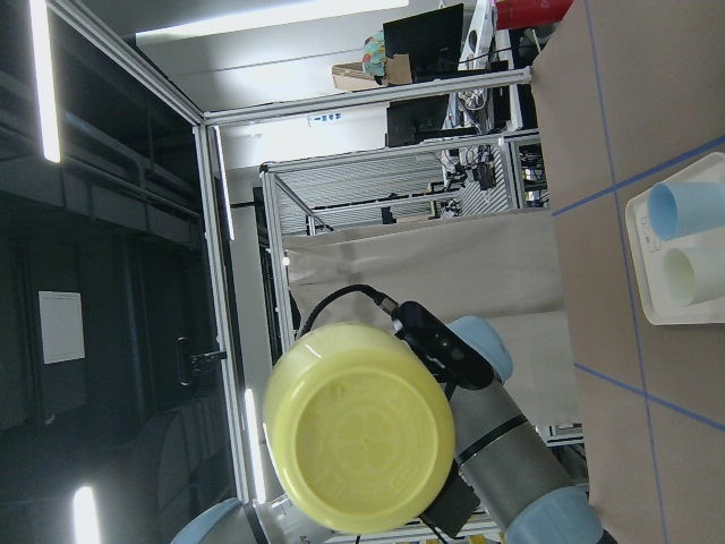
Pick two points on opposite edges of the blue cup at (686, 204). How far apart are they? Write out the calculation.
True span: about 6.7 cm
Edges: (686, 181), (686, 235)
Apparent span = 235 - 181 = 54 px
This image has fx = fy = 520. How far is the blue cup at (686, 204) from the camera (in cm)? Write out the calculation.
Depth = focal length * true span / apparent span = 520 * 6.7 / 54 = 64.5 cm
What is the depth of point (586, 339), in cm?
126.8
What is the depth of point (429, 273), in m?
1.990
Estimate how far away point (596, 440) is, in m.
1.283
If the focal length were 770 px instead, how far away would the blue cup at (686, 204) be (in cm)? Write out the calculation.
Depth = focal length * true span / apparent span = 770 * 6.7 / 54 = 95.5 cm
